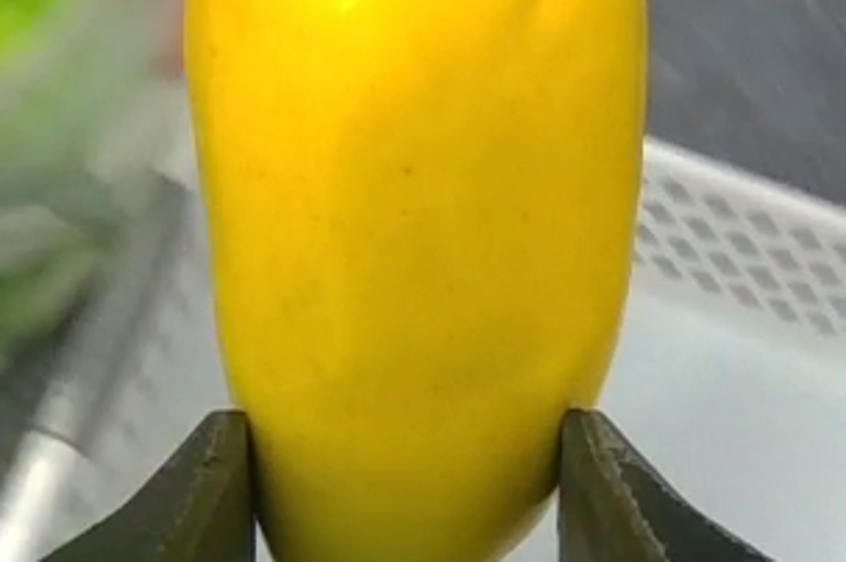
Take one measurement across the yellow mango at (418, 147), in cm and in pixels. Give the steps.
True span ~ 5.3 cm
Edges: (198, 147), (641, 147)
Apparent span = 641 - 198 = 443 px
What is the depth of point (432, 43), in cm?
12.7
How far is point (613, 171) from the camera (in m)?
0.145
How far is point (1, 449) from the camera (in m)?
0.389
